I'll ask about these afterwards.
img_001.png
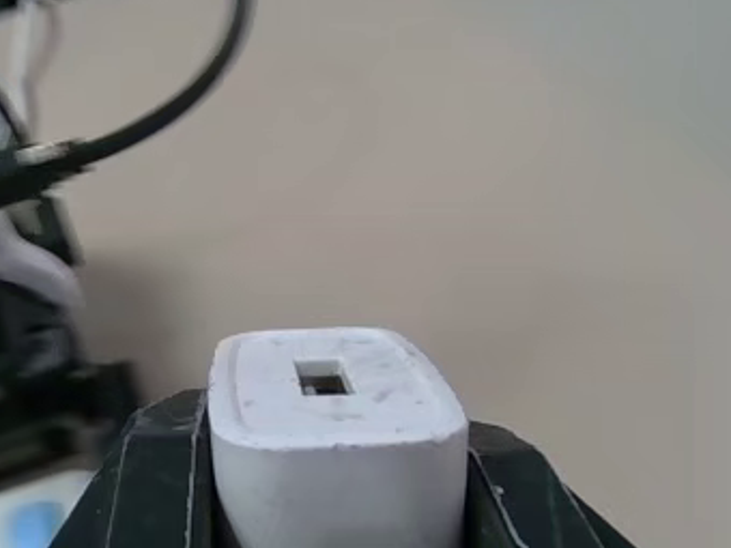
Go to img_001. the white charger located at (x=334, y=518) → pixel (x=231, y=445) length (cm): 1.0
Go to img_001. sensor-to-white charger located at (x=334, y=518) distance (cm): 6.8
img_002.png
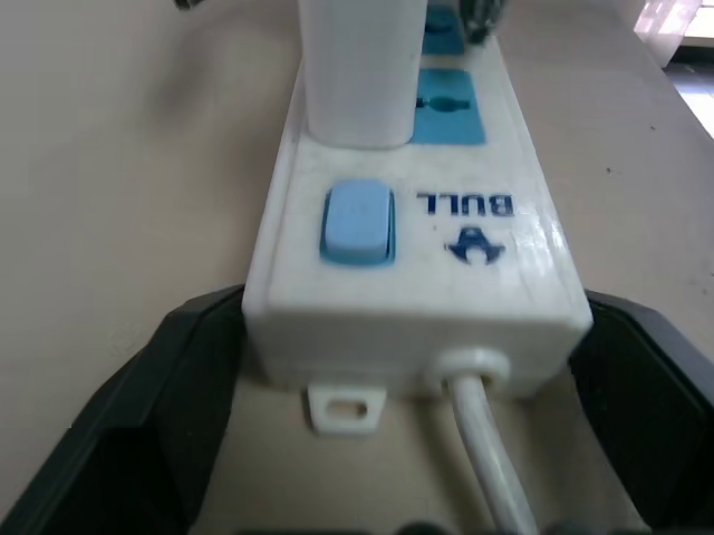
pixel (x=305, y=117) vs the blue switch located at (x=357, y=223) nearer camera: blue switch located at (x=357, y=223)
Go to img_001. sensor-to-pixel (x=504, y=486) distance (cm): 7.3
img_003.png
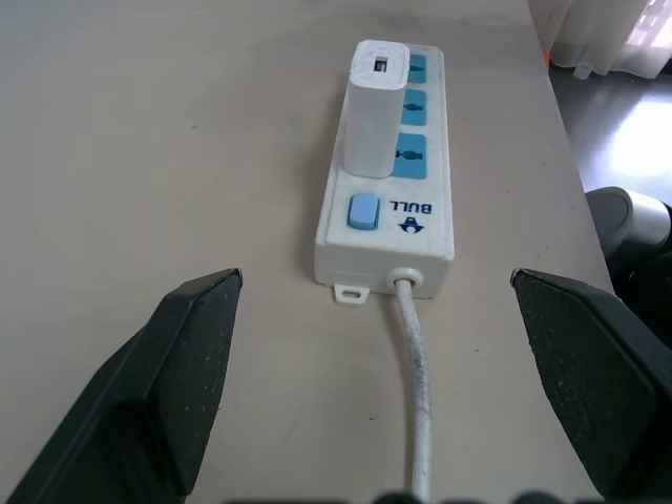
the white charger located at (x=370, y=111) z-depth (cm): 16.0
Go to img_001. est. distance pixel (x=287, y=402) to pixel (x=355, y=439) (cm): 0.9
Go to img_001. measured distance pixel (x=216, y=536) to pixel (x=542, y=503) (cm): 2.8
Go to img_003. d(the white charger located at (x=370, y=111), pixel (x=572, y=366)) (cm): 11.7
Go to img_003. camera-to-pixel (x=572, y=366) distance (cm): 7.8
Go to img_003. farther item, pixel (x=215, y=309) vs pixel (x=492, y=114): pixel (x=492, y=114)
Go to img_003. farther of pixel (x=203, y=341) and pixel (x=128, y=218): pixel (x=128, y=218)
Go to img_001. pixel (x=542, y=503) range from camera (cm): 7.1
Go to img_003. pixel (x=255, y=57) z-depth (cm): 29.1
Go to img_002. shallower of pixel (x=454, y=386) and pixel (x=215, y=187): pixel (x=454, y=386)
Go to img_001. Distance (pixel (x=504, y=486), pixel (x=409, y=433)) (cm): 1.0
